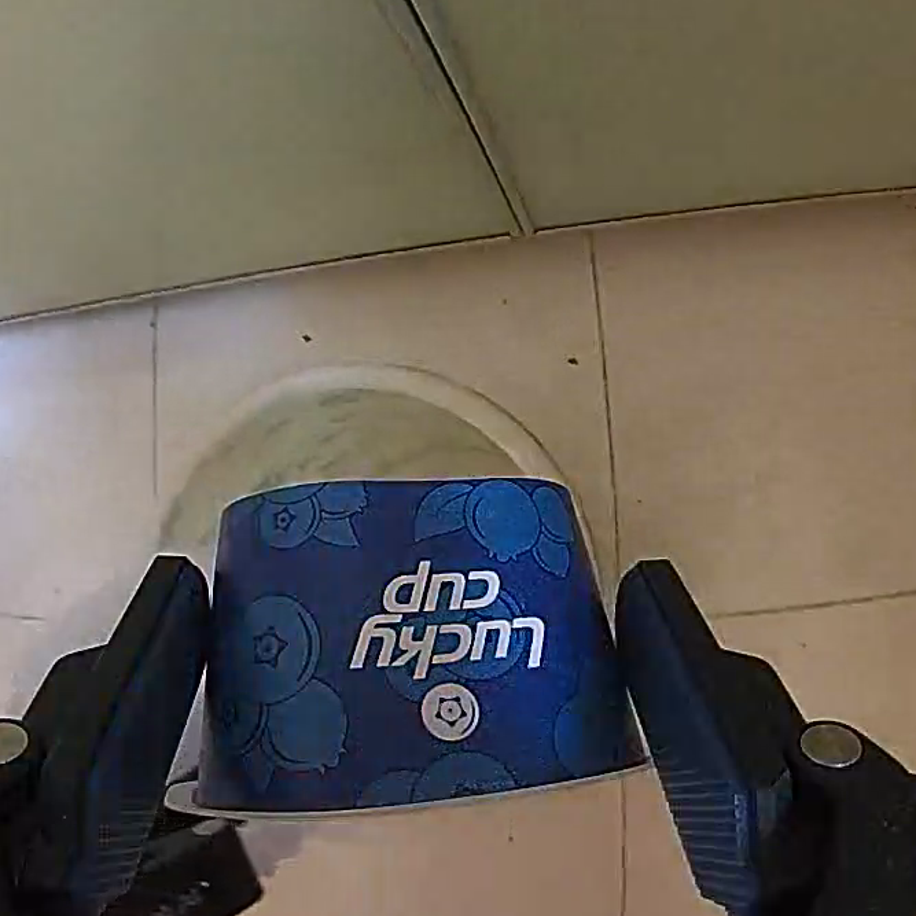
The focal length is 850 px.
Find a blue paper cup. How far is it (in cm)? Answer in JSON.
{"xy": [409, 642], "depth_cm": 9.5}
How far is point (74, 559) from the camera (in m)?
0.509
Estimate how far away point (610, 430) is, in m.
0.414
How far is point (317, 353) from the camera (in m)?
0.479
